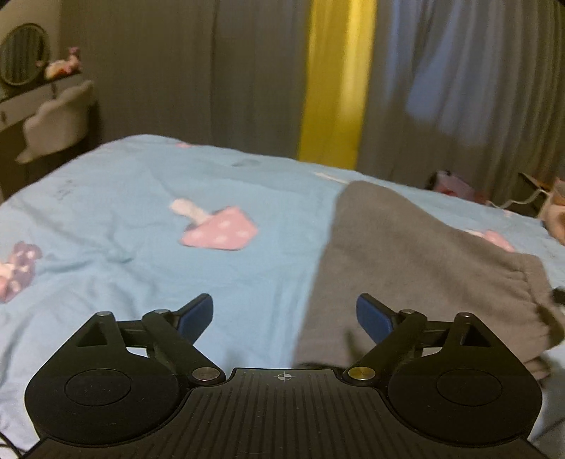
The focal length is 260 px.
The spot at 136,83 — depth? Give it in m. I'd say 1.059 metres.
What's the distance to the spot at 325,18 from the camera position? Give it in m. About 0.848 metres from the camera.
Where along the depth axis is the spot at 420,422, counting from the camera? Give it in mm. Somewhere near 41 millimetres.
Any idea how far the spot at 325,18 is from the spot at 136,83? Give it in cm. Straight line: 98.5 centimetres.
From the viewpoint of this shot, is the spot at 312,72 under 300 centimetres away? Yes.
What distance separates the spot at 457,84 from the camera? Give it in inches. Roughly 36.3 inches from the viewpoint.
